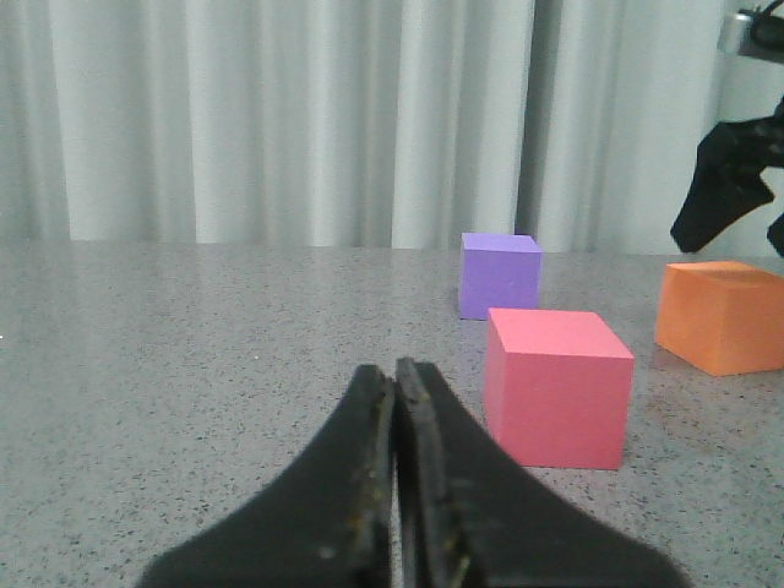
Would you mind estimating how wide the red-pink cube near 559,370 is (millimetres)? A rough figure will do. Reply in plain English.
The red-pink cube near 559,370: about 73 millimetres.
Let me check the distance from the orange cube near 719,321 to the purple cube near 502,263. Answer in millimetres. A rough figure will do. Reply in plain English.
I get 154 millimetres.
